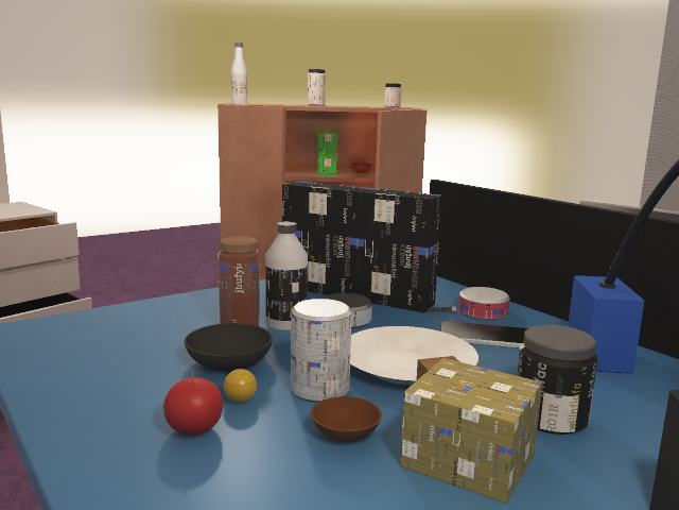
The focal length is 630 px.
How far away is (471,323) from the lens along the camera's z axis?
1023 millimetres

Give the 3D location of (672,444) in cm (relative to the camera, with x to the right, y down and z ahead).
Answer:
(28.4, 16.1, 54.0)

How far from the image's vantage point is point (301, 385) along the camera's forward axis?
0.764m

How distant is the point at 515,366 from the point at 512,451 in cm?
32.5

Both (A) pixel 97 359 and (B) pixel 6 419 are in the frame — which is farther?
(A) pixel 97 359

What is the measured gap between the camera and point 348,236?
112.5 cm

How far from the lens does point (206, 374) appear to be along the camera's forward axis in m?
0.834

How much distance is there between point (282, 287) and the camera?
98.0 centimetres

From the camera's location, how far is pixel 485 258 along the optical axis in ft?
4.515

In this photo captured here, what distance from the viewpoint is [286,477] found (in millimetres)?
616

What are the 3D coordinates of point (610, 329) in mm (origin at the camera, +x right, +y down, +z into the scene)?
(367, 101, 857)

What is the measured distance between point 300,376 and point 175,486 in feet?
0.686

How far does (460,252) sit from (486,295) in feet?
1.191

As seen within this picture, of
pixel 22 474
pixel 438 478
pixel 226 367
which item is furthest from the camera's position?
pixel 22 474

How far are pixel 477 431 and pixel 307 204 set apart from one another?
2.125ft

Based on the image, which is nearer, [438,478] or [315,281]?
[438,478]

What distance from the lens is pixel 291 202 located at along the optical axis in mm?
1165
